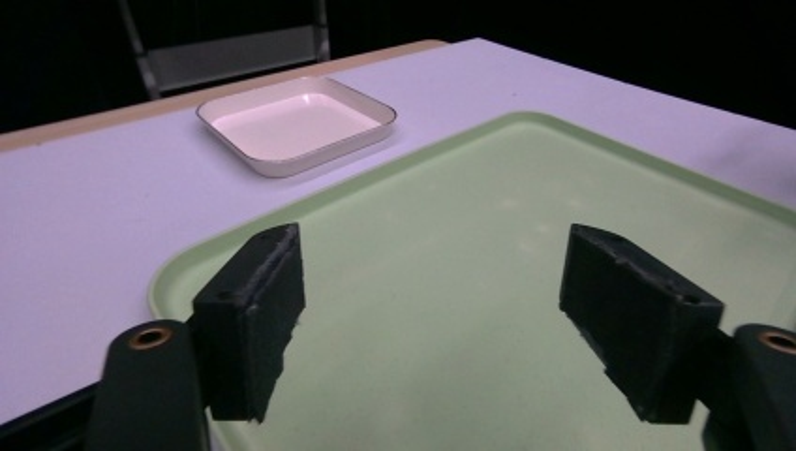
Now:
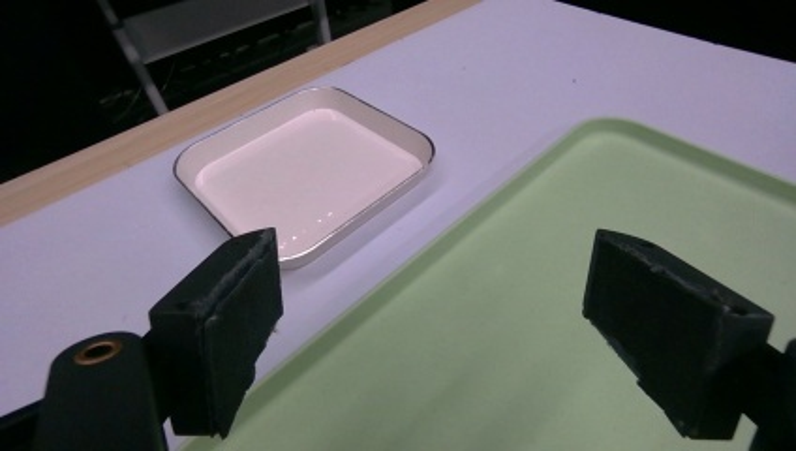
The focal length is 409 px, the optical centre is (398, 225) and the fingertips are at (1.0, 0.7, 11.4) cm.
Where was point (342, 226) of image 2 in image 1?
[320, 149]
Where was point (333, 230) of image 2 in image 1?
[313, 150]
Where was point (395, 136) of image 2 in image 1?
[368, 111]
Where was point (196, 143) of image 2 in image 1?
[217, 97]
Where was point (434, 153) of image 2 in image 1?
[396, 117]
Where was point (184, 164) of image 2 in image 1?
[206, 110]
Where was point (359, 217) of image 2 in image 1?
[334, 145]
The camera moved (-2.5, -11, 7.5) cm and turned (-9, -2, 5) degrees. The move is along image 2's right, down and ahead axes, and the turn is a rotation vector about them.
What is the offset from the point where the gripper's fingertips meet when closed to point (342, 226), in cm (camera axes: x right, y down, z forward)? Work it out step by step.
In image 1: (320, 149)
Lens distortion: small
Without the rotation = (320, 149) rotated by (9, 2, -5) degrees = (322, 88)
Shift in y = 88 − 226 = -138 px
Pixels from centre = 88 − 225 = -137 px
Depth = (focal length × move down − pixels from centre × move ahead) / shift = (409 × (-11) − (-137) × 7.5) / (-138) = (-4499 − (-1027.5)) / (-138) = -3471.5 / (-138) = 25.2 cm
Right of the camera = (x − centre x) × depth / focal length = (342 − 398) × 25.2 / 409 = -3.5 cm
Down from the camera = (y − centre y) × depth / focal length = (226 − 225) × 25.2 / 409 = 0.1 cm
Offset = (right, down, depth) − fingertips = (-3.5, 0.1, 25.2) − (1.0, 0.7, 11.4) = (-4.5, -0.6, 13.8) cm
If I closed now, would that point be between the fingertips? no
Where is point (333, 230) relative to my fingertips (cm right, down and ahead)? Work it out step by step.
In image 1: (313, 150)
Lens distortion: small
Without the rotation = (313, 150) rotated by (9, 2, -5) degrees = (315, 89)
Shift in y = 89 − 230 = -141 px
Pixels from centre = 89 − 225 = -136 px
Depth = (focal length × move down − pixels from centre × move ahead) / shift = (409 × (-11) − (-136) × 7.5) / (-141) = (-4499 − (-1020)) / (-141) = -3479 / (-141) = 24.7 cm
Right of the camera = (x − centre x) × depth / focal length = (333 − 398) × 24.7 / 409 = -3.9 cm
Down from the camera = (y − centre y) × depth / focal length = (230 − 225) × 24.7 / 409 = 0.3 cm
Offset = (right, down, depth) − fingertips = (-3.9, 0.3, 24.7) − (1.0, 0.7, 11.4) = (-4.9, -0.4, 13.3) cm
If I closed now, would that point be between the fingertips? no
